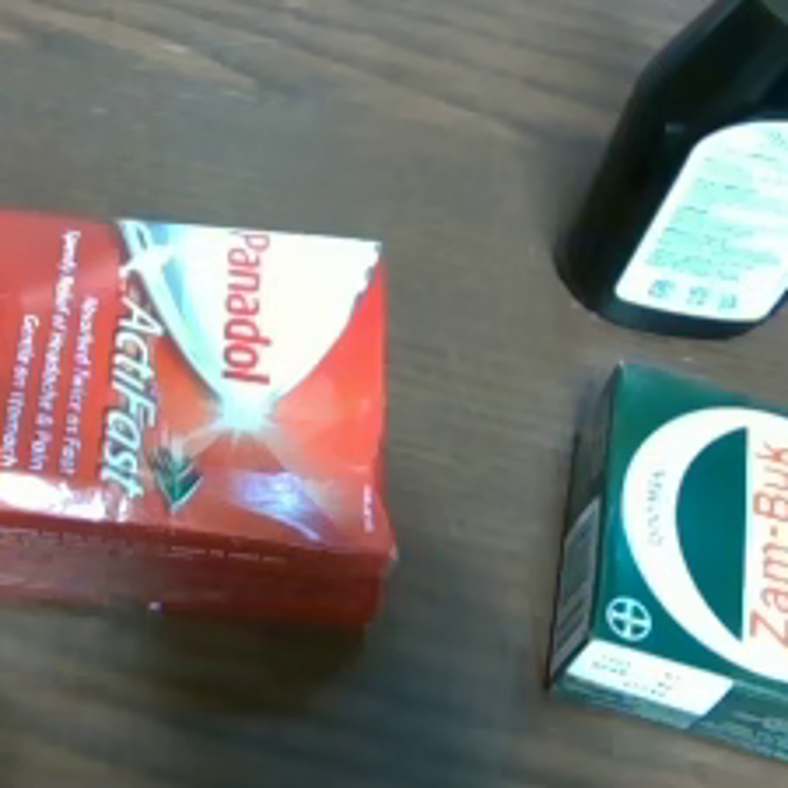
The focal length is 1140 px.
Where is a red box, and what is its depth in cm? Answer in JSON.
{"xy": [155, 474], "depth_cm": 19.2}
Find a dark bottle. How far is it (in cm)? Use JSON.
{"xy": [761, 124], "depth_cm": 21.0}
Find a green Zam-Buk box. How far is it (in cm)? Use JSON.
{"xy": [747, 586], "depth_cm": 19.8}
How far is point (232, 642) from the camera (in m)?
0.21
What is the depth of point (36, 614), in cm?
21.0
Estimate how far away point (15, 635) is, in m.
0.21
